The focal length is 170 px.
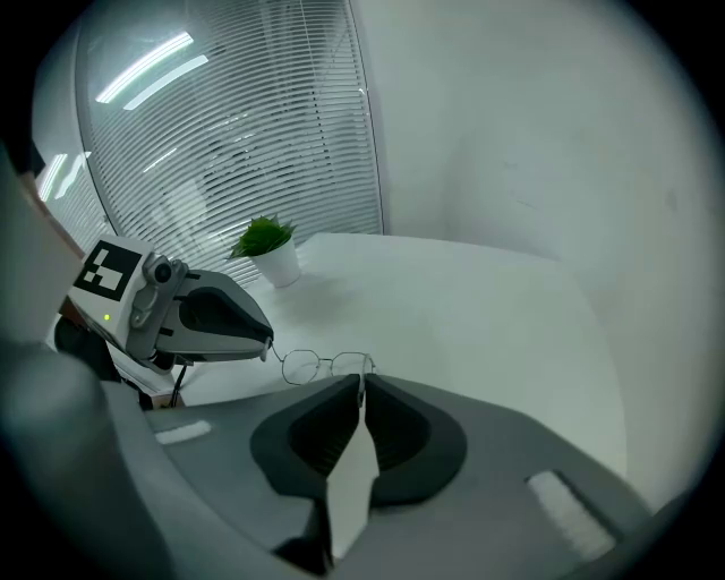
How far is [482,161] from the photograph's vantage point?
0.44m

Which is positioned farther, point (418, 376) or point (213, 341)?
point (418, 376)

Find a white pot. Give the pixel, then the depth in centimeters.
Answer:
(278, 267), 34.8 centimeters

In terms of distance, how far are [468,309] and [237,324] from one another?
322mm

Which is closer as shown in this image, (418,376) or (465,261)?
(418,376)

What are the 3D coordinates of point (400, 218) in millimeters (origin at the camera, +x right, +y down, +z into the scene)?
(162, -313, 715)

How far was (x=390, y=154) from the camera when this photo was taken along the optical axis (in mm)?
541

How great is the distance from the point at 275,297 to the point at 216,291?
228 mm

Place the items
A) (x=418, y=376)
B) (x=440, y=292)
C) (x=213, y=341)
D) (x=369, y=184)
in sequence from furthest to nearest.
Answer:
1. (x=369, y=184)
2. (x=440, y=292)
3. (x=418, y=376)
4. (x=213, y=341)

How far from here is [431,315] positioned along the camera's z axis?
26.6 cm

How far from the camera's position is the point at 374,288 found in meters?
0.34

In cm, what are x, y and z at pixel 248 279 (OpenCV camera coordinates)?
(-48.1, -4.1, 63.7)

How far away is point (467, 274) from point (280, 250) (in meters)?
0.39

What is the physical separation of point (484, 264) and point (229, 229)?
0.80m

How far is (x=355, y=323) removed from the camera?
0.913ft

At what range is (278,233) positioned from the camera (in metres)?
0.31

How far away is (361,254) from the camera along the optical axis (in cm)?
44.9

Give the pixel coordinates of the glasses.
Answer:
(324, 365)

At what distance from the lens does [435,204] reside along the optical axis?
675 millimetres
